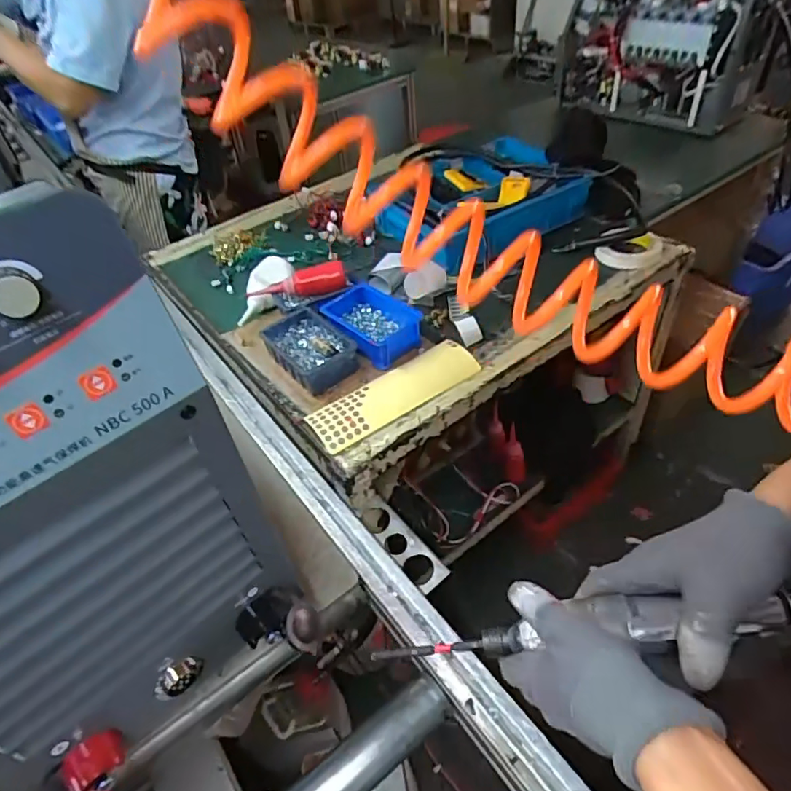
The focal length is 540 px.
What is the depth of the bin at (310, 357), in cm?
82.2
